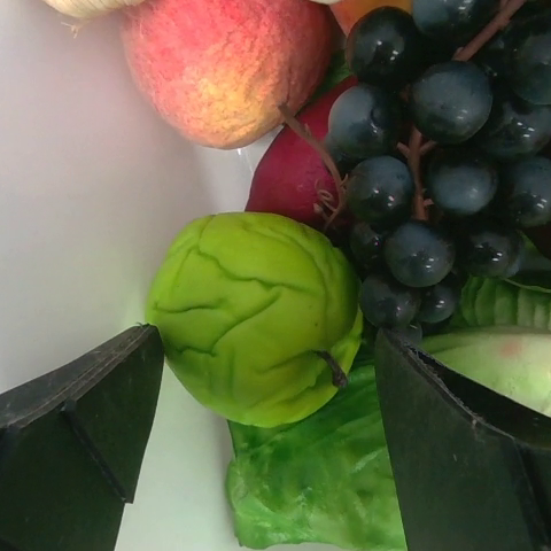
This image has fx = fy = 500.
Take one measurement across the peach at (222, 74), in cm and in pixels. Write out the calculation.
Real span ~ 6.3 cm
Edges: (132, 74), (324, 74)
Span in the image = 324 - 132 = 192 px
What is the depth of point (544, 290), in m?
0.170
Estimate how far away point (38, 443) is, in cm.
7.7
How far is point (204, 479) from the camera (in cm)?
18.1
